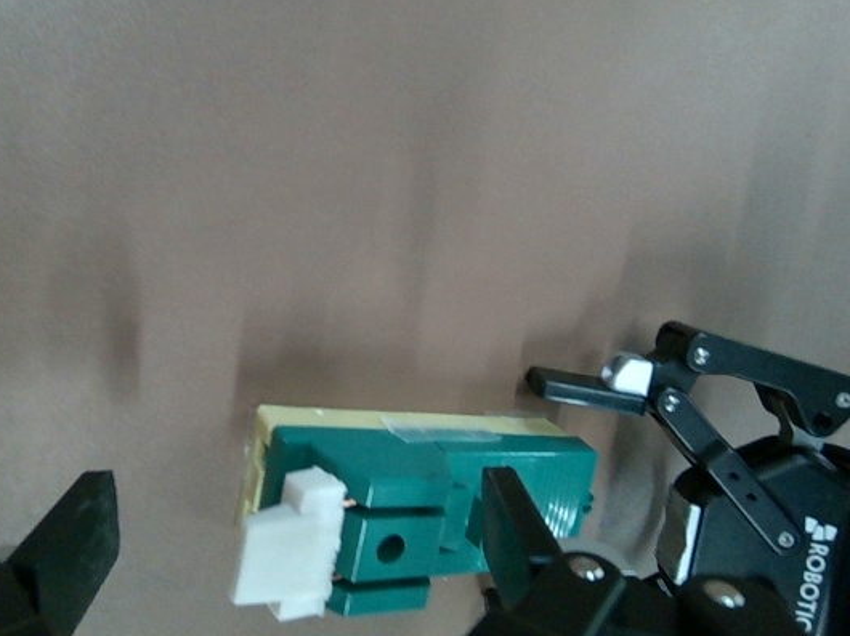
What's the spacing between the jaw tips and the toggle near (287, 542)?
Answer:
1.5 cm
